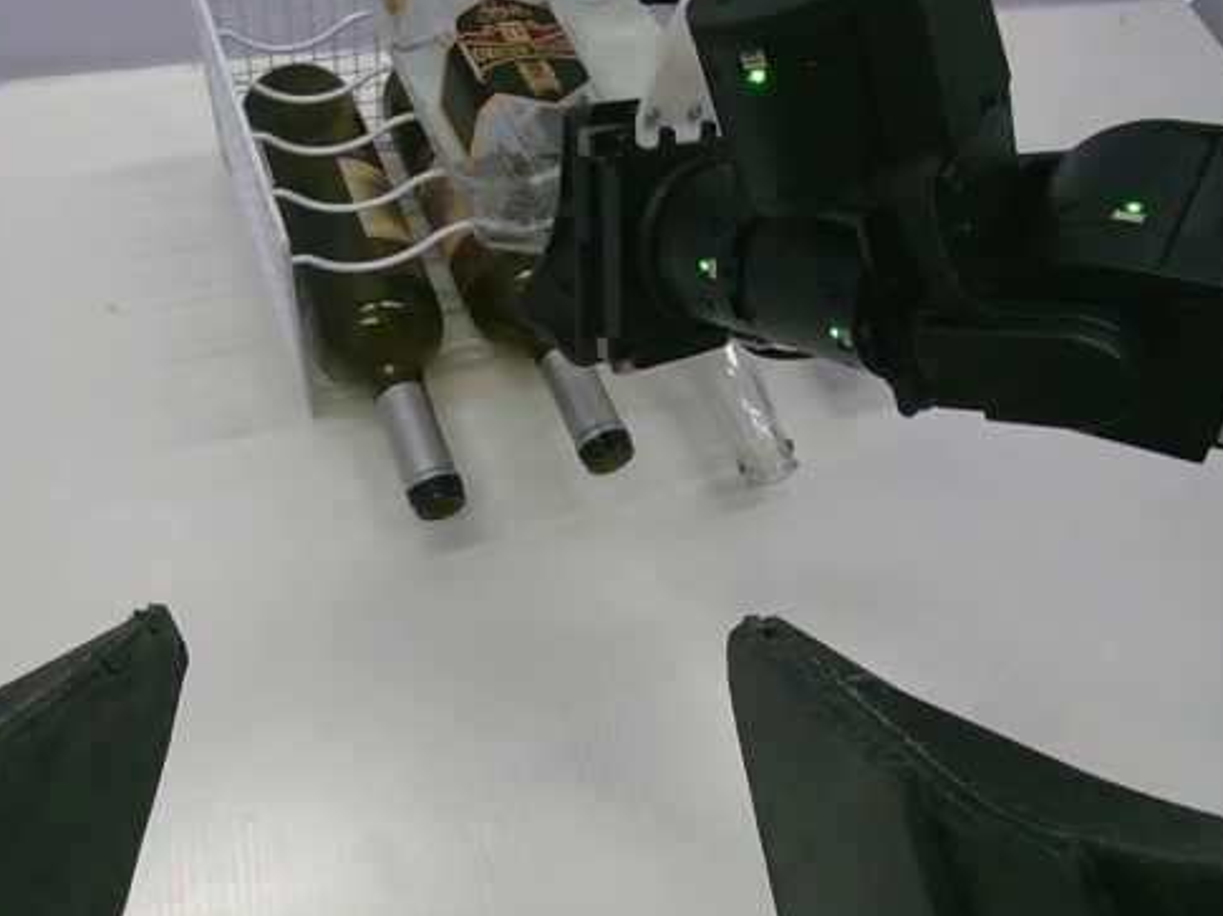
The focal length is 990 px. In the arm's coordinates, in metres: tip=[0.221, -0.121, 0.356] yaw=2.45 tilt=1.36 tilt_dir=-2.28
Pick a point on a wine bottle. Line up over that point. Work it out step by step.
Wine bottle: at (374, 324)
Spot straight below the gripper: (421, 904)
Error right in the picture: about -0.036 m
Error up in the picture: about 0.272 m
Picture right, in the arm's axes = (cos(yaw), sin(yaw)) = (cos(2.45), sin(2.45)) = (-0.770, 0.638)
Picture up, in the arm's axes = (-sin(yaw), cos(yaw)) = (-0.638, -0.770)
Move = error right * picture right + error up * picture up = -0.036 * (-0.770, 0.638) + 0.272 * (-0.638, -0.770) = (-0.146, -0.232) m
New position = tip + move = (0.221, -0.121) + (-0.146, -0.232) = (0.075, -0.353) m
Length of the move = sqrt((-0.146)^2 + (-0.232)^2) = 0.274 m
Already lined up (within 0.02 m)? 0.274 >= 0.02, so no
